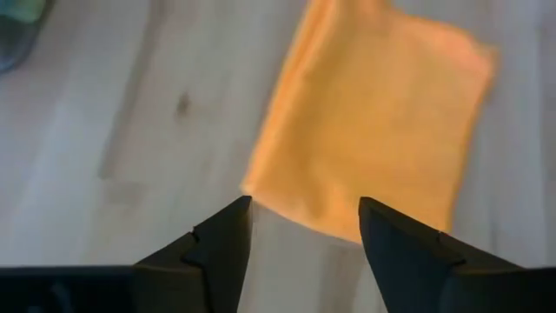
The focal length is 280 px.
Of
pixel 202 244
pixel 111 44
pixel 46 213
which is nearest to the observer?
pixel 202 244

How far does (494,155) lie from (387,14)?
15.3 centimetres

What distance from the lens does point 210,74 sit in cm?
22.7

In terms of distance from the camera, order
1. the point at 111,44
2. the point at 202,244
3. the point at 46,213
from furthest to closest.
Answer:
1. the point at 111,44
2. the point at 46,213
3. the point at 202,244

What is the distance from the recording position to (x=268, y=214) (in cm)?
21.0

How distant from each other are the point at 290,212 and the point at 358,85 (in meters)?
0.115

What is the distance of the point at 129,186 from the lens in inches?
8.05

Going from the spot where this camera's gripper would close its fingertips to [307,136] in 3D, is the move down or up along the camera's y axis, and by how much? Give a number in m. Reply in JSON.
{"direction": "up", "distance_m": 0.035}

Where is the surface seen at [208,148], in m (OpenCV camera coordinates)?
(-0.055, -0.008, 0.215)

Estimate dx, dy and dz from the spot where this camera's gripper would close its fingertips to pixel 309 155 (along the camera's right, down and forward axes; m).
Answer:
(0.011, -0.022, 0.095)

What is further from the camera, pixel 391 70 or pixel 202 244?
pixel 391 70

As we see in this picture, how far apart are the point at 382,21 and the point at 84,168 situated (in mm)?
270

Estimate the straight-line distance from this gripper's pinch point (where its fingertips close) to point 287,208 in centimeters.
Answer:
9.4

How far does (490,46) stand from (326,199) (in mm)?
216

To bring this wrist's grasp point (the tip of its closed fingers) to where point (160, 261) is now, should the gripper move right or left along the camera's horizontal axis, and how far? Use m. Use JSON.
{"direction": "left", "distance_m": 0.036}

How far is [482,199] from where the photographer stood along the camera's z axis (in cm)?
22.7

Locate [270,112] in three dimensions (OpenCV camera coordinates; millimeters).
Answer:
(-8, -36, 217)

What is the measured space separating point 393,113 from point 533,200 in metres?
0.139

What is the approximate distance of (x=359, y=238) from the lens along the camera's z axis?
0.206 meters

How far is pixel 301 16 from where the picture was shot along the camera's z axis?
0.245 m

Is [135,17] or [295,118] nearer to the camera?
[295,118]

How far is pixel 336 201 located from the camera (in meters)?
0.202

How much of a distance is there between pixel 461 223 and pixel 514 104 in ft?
0.395

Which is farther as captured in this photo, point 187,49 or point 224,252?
point 187,49

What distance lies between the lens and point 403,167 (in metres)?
0.217

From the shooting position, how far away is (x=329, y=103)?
217mm

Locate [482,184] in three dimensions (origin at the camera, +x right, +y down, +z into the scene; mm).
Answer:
(167, 21, 229)
